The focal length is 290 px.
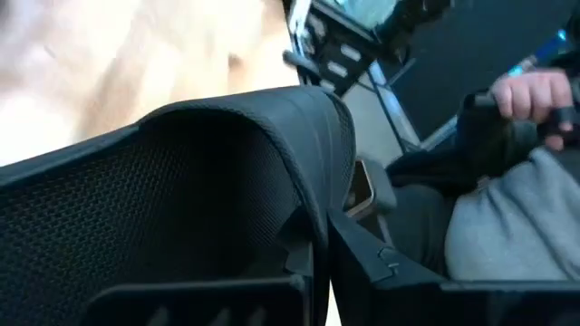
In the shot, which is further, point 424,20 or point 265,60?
point 424,20

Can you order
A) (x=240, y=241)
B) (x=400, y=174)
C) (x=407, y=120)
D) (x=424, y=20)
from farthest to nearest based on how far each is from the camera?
(x=407, y=120) > (x=400, y=174) > (x=424, y=20) > (x=240, y=241)

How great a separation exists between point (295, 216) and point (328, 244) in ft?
0.04

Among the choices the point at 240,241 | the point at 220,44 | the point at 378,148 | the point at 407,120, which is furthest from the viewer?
the point at 407,120

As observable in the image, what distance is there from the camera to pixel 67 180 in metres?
0.08

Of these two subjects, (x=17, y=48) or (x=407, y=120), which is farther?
(x=407, y=120)

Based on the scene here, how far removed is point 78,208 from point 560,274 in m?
0.61

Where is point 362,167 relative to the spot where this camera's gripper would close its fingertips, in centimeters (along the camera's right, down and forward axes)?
(4.4, -1.8, 12.1)

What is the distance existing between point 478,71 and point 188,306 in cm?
322.3

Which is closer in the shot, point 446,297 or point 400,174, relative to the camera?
point 446,297

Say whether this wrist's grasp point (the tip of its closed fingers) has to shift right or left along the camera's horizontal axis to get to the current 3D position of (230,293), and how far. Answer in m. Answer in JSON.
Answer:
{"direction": "left", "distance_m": 0.017}

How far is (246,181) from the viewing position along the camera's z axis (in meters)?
0.14

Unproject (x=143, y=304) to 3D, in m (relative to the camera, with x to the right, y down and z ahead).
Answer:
(-0.018, 0.017, 0.035)

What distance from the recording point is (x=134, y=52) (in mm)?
250

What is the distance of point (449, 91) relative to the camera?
2.89 m

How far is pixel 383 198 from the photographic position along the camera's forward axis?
219 mm

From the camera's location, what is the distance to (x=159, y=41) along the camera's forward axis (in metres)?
0.28

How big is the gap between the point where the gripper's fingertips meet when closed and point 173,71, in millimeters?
219

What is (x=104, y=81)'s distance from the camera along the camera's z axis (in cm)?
21.5

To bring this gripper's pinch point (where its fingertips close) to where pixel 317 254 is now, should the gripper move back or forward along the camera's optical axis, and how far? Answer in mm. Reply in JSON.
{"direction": "back", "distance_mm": 28}

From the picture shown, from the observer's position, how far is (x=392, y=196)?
226mm

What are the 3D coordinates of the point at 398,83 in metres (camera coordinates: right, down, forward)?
(1.259, -0.981, 3.476)

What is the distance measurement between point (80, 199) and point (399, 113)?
3.66 m

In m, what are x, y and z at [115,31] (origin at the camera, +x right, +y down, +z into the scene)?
(-0.155, -0.118, 0.254)

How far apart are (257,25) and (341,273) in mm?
413

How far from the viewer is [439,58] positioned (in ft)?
9.91
